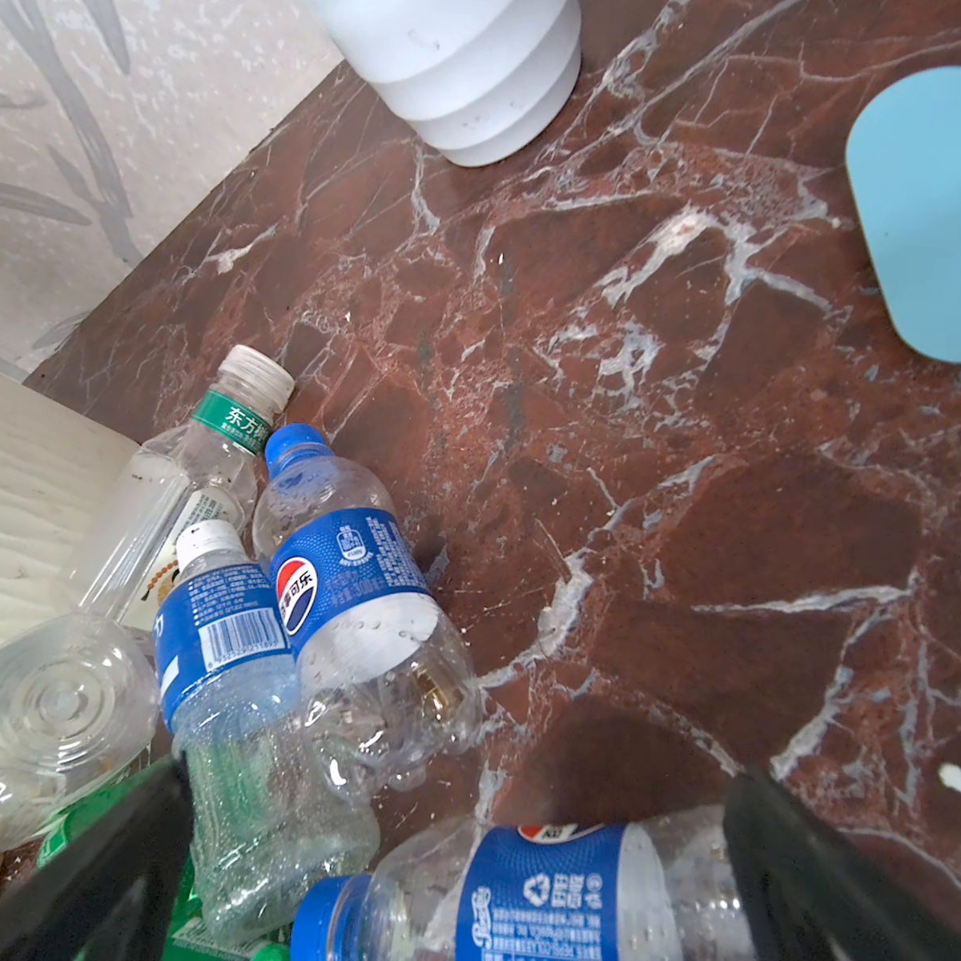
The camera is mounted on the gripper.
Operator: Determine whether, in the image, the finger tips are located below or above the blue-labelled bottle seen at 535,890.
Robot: above
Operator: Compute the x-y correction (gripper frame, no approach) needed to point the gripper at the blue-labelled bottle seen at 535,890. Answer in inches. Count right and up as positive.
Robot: (0.9, -2.1)
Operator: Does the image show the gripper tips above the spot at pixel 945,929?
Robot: yes
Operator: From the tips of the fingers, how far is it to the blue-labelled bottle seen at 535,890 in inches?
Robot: 2.4
